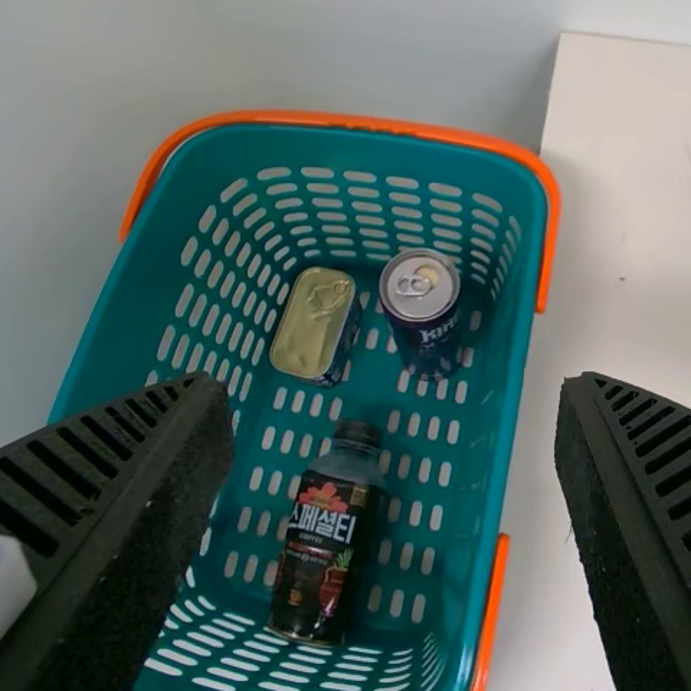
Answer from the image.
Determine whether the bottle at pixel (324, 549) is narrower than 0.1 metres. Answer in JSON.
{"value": true}
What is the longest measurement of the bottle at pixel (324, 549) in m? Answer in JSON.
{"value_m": 0.162}
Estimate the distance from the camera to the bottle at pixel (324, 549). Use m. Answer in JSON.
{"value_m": 0.411}
